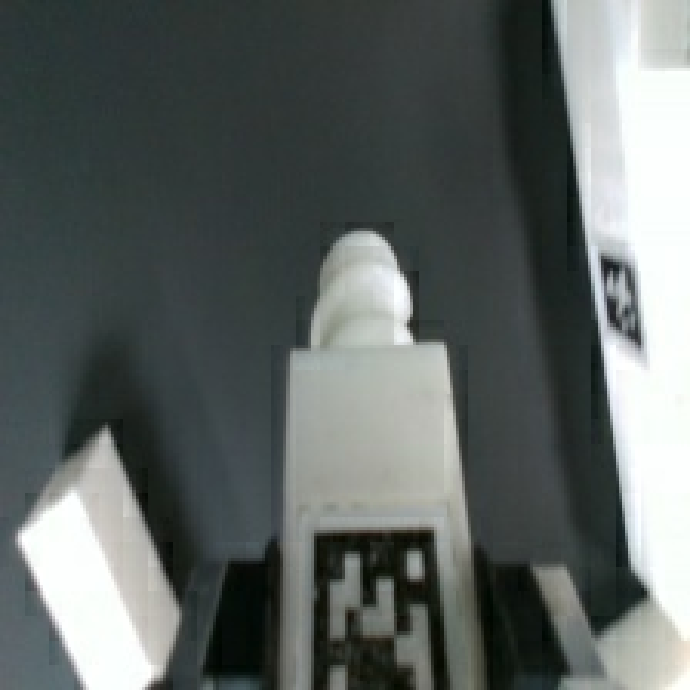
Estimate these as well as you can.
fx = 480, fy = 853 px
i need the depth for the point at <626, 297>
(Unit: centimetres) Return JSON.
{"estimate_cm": 17.8}
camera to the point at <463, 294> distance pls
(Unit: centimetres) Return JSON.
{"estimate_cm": 19.3}
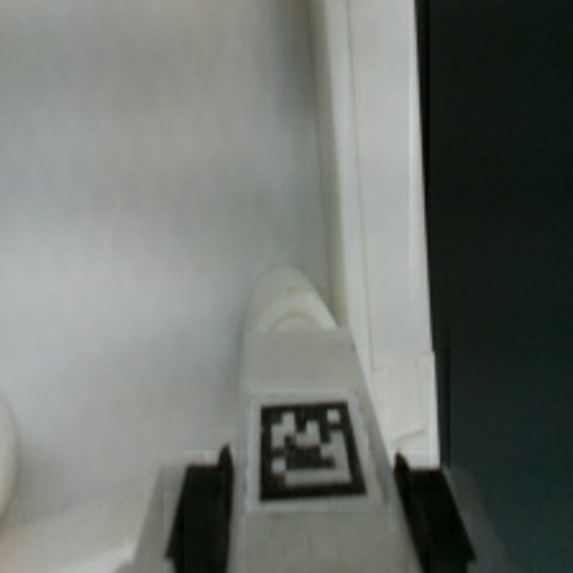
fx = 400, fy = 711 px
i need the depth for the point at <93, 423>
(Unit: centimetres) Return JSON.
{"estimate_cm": 15.2}
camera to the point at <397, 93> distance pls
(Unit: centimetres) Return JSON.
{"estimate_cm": 12.6}
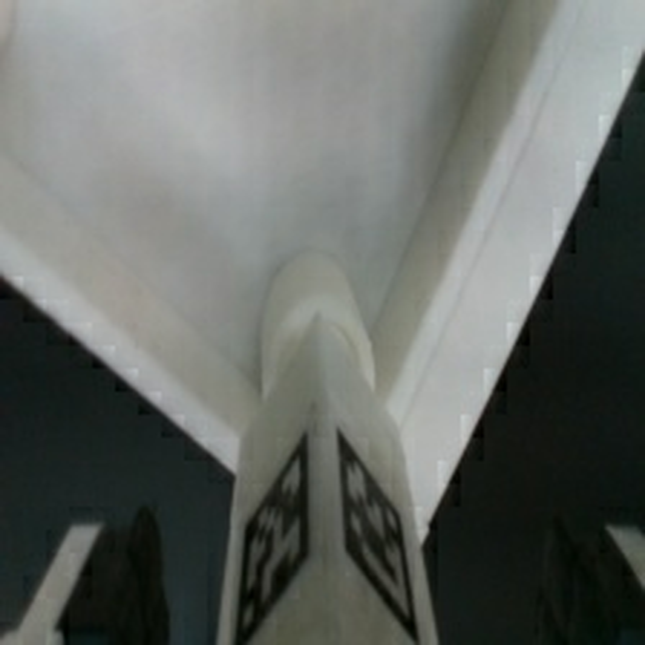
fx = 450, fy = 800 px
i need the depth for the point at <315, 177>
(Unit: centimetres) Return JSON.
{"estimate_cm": 14.8}
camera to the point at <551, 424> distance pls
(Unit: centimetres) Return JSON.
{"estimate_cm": 18.4}
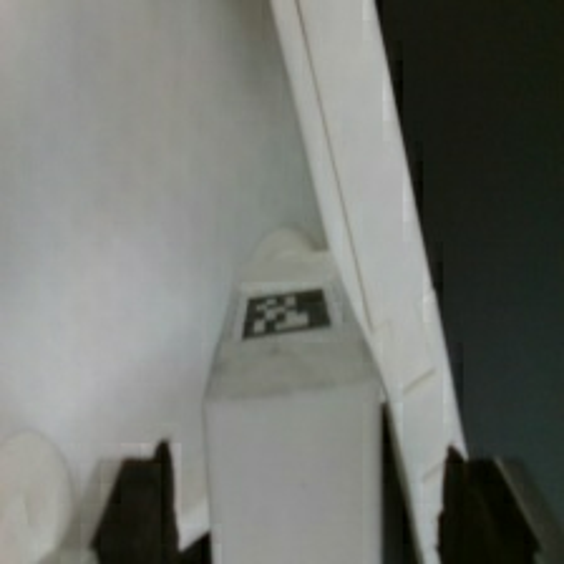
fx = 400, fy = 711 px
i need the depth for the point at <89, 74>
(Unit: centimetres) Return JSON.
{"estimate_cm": 14.6}
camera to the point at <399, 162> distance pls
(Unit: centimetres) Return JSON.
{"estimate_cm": 12.5}
